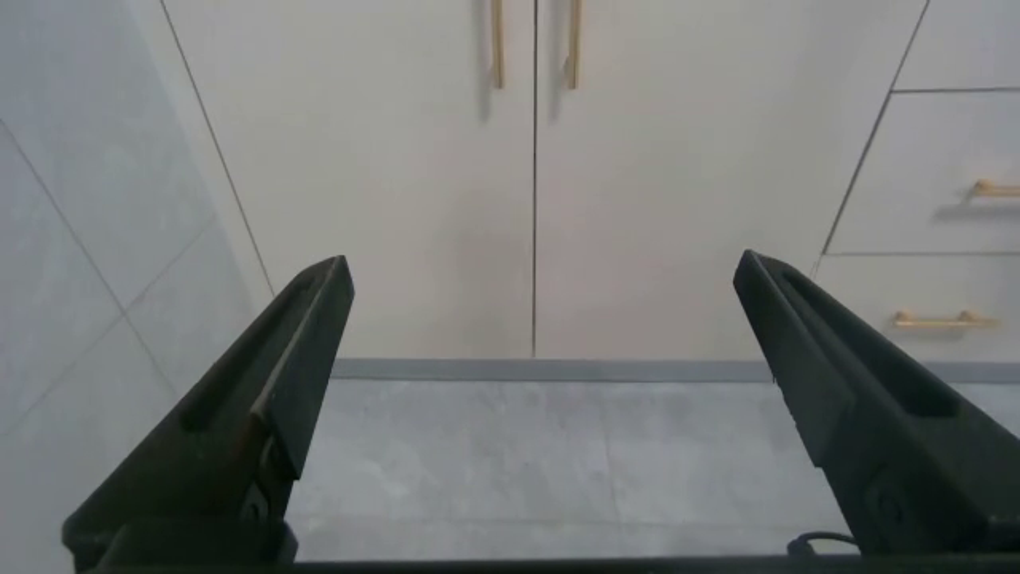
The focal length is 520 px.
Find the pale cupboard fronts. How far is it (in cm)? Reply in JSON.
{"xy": [670, 160], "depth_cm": 64.7}
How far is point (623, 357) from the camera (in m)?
0.858
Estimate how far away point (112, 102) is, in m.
0.575
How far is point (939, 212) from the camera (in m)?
0.674
